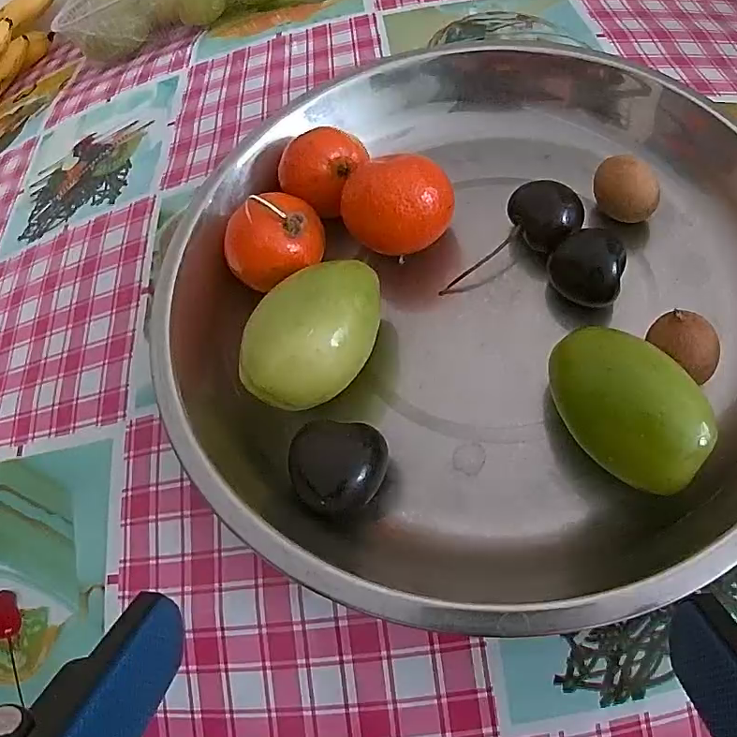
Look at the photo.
In a smallest-to-largest lineup, would putting the dark fruit seen at (339, 463) after the metal bowl seen at (495, 526) be a mistake?
yes
Rotate the picture 90 degrees clockwise. Does the dark fruit seen at (339, 463) end up above or below the deeper green oval fruit seen at (625, 400)?
above
Should the robot plan a narrower path for the deeper green oval fruit seen at (625, 400) than for the metal bowl seen at (495, 526)?
yes
Starting from the centre of the picture, which direction leads toward the metal bowl seen at (495, 526), left or right?
right
